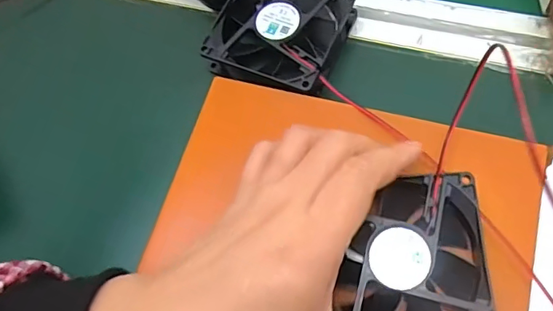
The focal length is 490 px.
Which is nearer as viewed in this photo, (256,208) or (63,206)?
(256,208)

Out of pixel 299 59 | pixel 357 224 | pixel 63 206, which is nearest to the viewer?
pixel 357 224

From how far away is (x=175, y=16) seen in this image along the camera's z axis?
51.4 centimetres

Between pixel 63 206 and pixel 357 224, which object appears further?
pixel 63 206

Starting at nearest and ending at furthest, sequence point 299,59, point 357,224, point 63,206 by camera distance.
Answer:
point 357,224, point 299,59, point 63,206

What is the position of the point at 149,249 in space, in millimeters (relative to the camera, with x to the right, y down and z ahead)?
(-69, 52, 280)

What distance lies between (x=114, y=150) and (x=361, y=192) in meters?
0.368

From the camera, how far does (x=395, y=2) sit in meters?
0.331

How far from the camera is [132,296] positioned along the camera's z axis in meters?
0.223

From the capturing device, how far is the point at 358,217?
0.219 metres

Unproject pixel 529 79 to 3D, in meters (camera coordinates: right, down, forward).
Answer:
(0.163, -0.049, 0.300)

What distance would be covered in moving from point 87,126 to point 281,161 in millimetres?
315

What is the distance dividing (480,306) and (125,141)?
1.345 ft

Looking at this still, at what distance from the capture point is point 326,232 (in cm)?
21.0

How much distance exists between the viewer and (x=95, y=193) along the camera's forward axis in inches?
20.47

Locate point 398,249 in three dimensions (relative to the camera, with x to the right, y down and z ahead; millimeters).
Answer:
(59, 45, 233)

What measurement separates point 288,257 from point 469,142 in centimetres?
12.9

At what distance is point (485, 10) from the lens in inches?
12.53

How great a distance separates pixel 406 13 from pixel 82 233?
38.9cm

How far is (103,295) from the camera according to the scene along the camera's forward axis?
0.227m

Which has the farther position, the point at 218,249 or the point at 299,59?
the point at 299,59

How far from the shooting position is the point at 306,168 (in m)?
0.229
